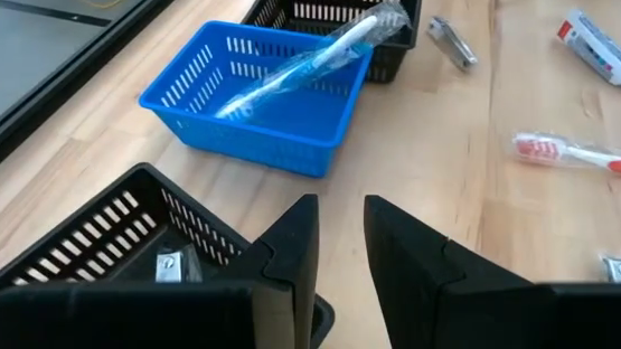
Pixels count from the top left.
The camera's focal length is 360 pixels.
### Along the gripper's axis, how far is the black bin at (308, 2) ahead of the jaws? Report lengths in centimetres.
33.1 cm.

### Along the gripper's axis, how far is the blue bin at (290, 138) ahead of the jaws? Report lengths in centimetres.
12.7 cm.

### Along the gripper's axis, how far is the white toothpaste tube at (613, 63) ahead of the jaws? Report lengths in centimetres.
23.6 cm.

